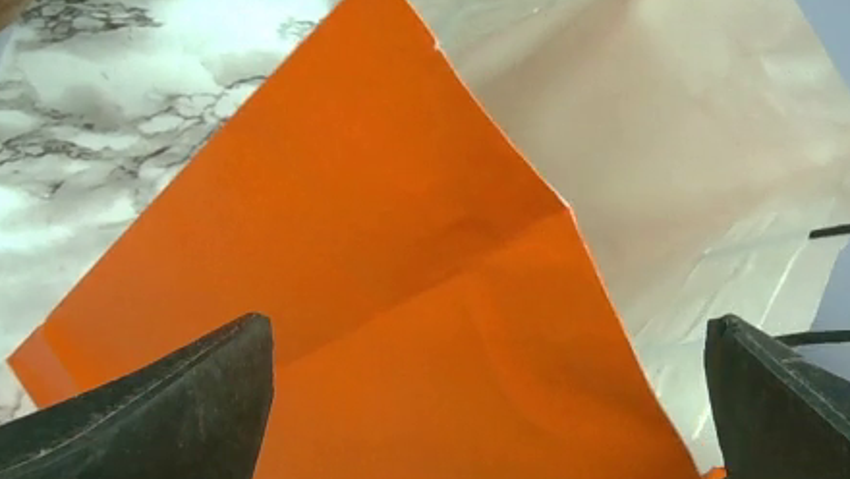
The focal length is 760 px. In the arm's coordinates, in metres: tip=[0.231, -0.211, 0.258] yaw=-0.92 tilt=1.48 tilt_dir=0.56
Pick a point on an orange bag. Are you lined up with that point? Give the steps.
Orange bag: pixel (462, 383)
Where the gripper would land if it went straight down: (488, 334)
Error right in the picture: about 0.006 m (measured in the arm's xy plane; from this camera angle, the point appears left of the landing spot)
Error up in the picture: about -0.003 m
Picture right, in the arm's axes = (cos(yaw), sin(yaw)) = (cos(-0.92), sin(-0.92)) = (0.606, -0.796)
Picture up, in the arm's axes = (-sin(yaw), cos(yaw)) = (0.796, 0.606)
Move = error right * picture right + error up * picture up = 0.006 * (0.606, -0.796) + (-0.003) * (0.796, 0.606) = (0.001, -0.007) m
New position = tip + move = (0.231, -0.211) + (0.001, -0.007) = (0.232, -0.218) m
Length of the move = sqrt(0.001^2 + (-0.007)^2) = 0.007 m
Lined up (within 0.02 m)? 0.007 < 0.02, so yes
